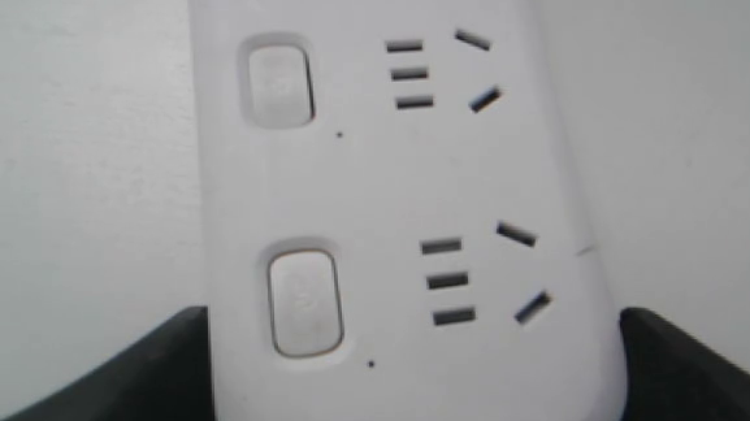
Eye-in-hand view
Input: Tell me how to nudge the arm so it's aiming right at the strip. (Unit: centimetres) Number only. Use signs: + is right and up.
Output: (-0.3, +3.8)
